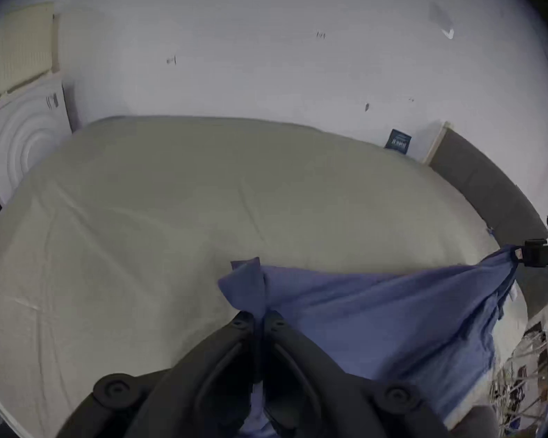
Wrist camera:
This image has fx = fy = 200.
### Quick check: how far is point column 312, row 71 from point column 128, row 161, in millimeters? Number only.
852

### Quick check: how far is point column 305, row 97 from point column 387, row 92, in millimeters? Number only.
473

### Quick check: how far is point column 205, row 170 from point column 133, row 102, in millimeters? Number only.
774

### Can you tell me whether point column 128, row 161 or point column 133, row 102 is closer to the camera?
point column 128, row 161

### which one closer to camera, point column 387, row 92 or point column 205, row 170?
point column 205, row 170

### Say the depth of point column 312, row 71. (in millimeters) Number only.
753

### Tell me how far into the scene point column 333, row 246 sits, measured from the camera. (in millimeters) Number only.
354

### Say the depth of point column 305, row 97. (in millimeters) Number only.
843

